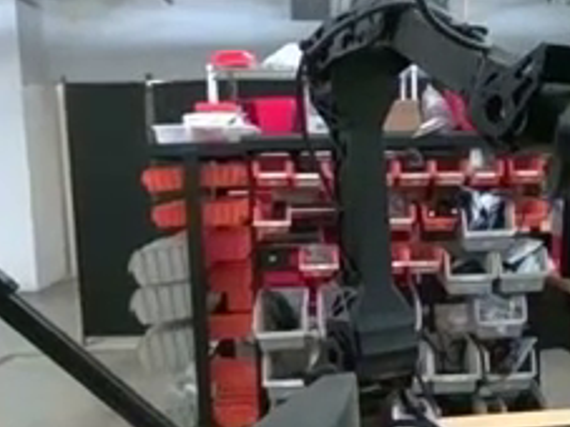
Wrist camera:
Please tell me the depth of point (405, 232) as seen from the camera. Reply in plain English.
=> About 2.37 meters from the camera.
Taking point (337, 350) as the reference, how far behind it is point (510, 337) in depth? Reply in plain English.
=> 1.64 meters farther.
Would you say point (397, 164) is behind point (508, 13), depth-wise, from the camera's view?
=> No
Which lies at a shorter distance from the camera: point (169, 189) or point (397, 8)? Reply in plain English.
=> I'd say point (397, 8).
